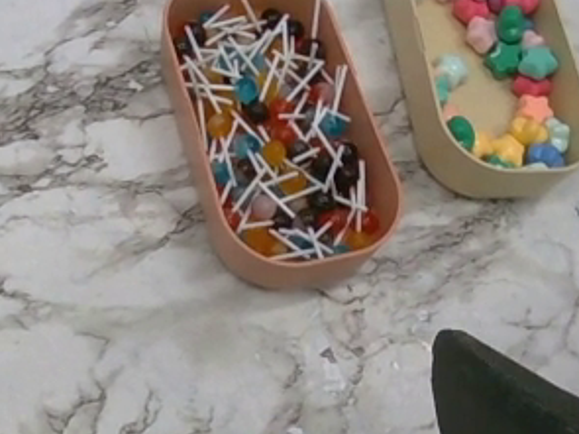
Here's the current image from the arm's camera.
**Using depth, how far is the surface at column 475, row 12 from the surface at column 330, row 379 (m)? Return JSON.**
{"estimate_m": 0.267}

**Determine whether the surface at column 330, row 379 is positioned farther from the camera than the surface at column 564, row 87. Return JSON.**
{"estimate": false}

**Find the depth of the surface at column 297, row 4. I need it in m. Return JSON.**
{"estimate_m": 0.477}

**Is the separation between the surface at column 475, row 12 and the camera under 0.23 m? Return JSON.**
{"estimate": false}

